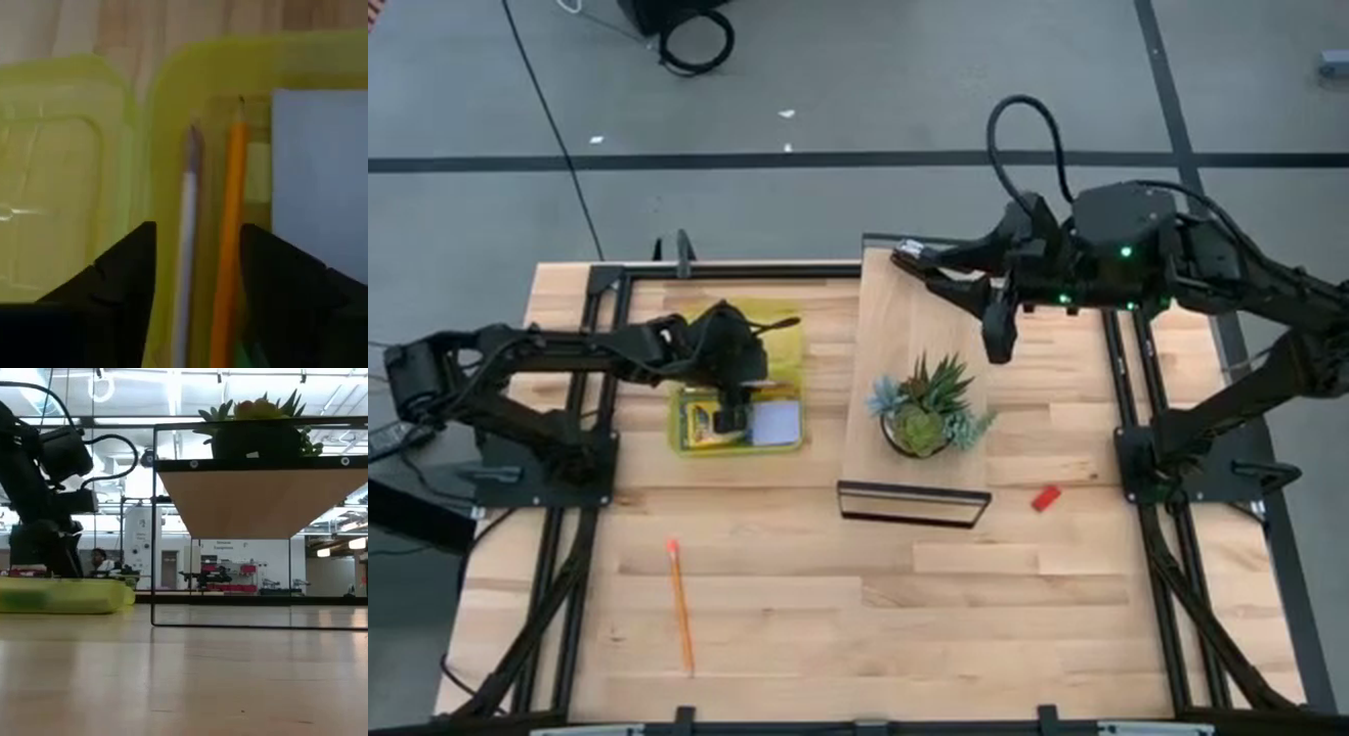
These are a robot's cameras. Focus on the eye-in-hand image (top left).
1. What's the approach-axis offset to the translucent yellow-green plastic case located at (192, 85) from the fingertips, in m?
0.065 m in the pointing direction.
